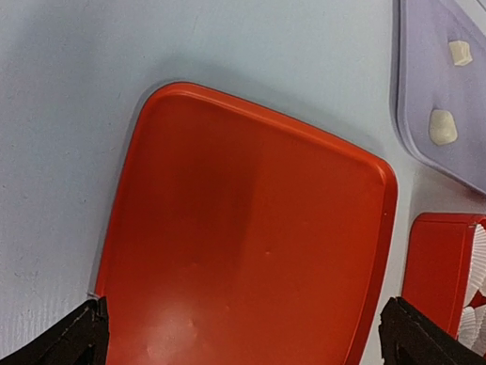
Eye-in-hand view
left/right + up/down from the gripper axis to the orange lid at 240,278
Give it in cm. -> 0.3 to the left, then 4.7 down
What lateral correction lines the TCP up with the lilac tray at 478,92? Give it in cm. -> 28.6 to the right
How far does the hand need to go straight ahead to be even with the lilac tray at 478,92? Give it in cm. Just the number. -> 26.0
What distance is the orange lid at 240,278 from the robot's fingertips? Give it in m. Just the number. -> 0.080
